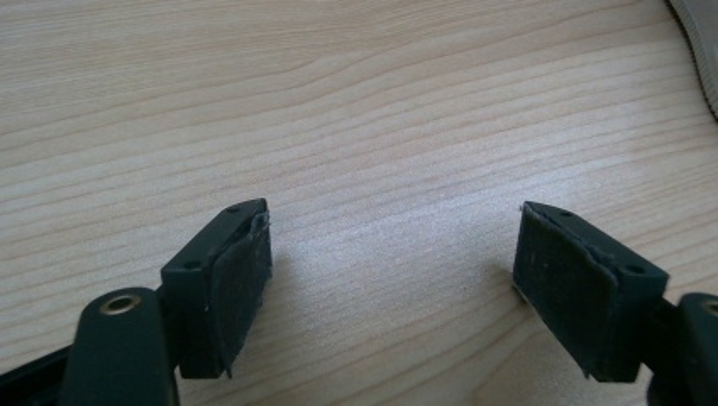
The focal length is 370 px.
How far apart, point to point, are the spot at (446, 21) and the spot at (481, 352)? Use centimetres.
13.7

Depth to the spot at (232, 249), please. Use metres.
0.071

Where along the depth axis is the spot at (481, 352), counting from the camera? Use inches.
3.7

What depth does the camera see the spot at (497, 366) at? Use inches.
3.7

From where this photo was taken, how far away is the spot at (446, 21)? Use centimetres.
16.2

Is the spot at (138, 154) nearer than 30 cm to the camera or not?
Yes

